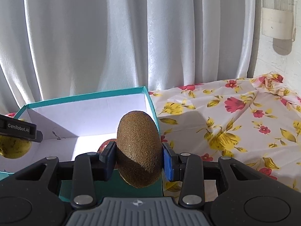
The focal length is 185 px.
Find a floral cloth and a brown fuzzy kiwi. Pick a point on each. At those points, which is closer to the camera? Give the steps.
Floral cloth: pixel (246, 123), depth: about 39.0 cm
Brown fuzzy kiwi: pixel (138, 147), depth: about 11.5 cm
Comparison: 11.5 < 39.0
Answer: brown fuzzy kiwi
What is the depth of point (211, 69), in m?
0.58
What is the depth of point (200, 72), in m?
0.58
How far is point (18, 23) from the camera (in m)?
0.41
